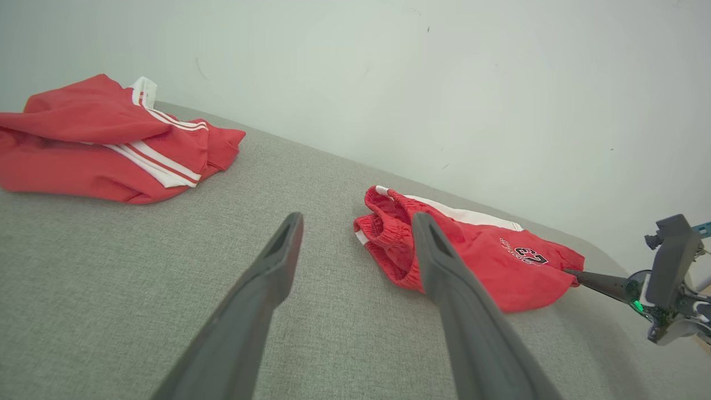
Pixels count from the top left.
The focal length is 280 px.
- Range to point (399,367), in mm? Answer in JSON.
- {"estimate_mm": 202}
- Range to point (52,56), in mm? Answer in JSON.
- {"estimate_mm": 486}
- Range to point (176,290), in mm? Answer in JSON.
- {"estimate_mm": 186}
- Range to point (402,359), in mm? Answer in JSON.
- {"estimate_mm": 207}
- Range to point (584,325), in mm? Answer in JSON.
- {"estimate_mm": 319}
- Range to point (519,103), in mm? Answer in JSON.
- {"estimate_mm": 585}
